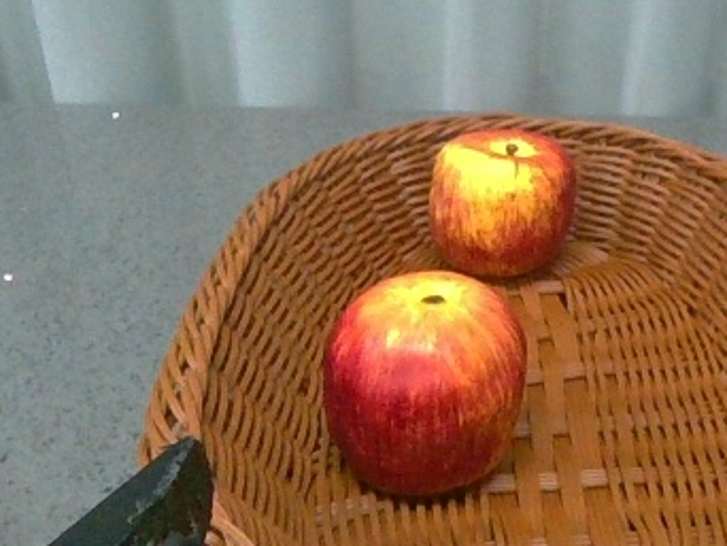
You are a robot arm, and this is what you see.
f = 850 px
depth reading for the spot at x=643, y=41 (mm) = 630
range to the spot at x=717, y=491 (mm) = 276
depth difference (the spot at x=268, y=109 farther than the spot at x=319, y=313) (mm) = 317
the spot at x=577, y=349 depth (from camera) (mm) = 357
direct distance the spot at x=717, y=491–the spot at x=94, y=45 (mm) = 589
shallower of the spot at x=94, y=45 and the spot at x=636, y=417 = spot at x=636, y=417
